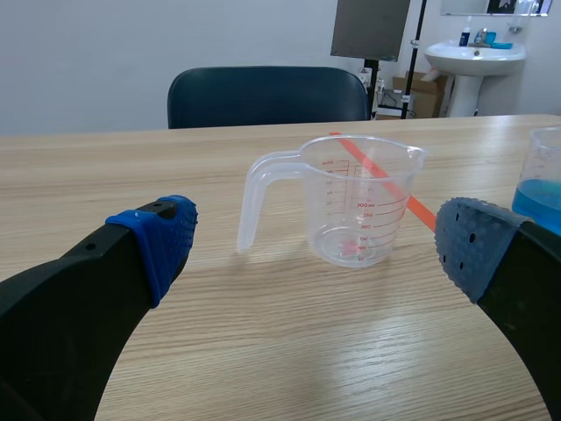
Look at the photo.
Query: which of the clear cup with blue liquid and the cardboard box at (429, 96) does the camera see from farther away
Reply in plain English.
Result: That would be the cardboard box.
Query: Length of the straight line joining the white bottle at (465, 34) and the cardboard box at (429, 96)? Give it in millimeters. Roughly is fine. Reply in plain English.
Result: Best guess: 510 millimetres.
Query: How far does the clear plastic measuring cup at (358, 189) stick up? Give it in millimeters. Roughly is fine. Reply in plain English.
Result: Its top is 87 millimetres up.
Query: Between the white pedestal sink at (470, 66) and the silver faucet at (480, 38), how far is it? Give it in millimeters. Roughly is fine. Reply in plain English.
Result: Looks like 394 millimetres.
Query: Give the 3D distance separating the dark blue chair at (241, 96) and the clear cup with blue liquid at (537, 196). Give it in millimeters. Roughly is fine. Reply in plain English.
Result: They're about 585 millimetres apart.
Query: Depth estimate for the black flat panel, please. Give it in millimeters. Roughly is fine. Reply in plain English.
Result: The black flat panel sits about 1595 millimetres away.
